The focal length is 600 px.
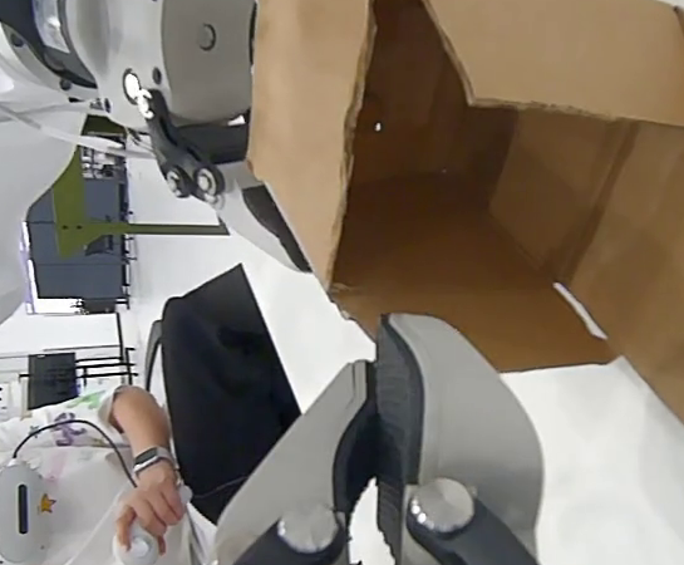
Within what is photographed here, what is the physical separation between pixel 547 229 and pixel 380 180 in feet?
0.20

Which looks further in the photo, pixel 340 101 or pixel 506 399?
pixel 340 101

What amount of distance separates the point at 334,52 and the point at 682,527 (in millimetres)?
150

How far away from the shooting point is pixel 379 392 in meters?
0.11

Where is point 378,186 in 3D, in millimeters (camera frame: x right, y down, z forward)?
(12, -33, 209)

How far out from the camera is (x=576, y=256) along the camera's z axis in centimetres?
17.4

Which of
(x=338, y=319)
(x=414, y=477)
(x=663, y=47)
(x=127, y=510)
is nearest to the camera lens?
(x=414, y=477)

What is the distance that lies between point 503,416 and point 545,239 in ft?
0.36

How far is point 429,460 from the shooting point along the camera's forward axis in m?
0.09

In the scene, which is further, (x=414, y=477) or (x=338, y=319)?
(x=338, y=319)

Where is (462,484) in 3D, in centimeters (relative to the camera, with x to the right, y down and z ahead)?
(1.8, 3.0, 8.6)

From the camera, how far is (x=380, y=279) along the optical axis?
173 millimetres

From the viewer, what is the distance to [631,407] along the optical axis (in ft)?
0.53

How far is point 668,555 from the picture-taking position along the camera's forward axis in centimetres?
14.8

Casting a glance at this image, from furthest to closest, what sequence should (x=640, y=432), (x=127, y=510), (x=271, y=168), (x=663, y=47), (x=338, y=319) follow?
1. (x=127, y=510)
2. (x=338, y=319)
3. (x=271, y=168)
4. (x=640, y=432)
5. (x=663, y=47)

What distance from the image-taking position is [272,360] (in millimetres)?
786

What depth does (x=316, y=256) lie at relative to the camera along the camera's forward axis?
166 millimetres

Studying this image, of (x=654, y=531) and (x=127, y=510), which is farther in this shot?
(x=127, y=510)

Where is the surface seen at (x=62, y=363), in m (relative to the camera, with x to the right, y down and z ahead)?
(-2.250, 0.641, 4.957)

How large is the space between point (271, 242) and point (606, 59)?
5.03 inches

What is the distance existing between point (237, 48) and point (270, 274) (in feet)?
0.96

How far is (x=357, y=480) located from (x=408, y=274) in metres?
0.09

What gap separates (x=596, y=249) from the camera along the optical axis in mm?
167
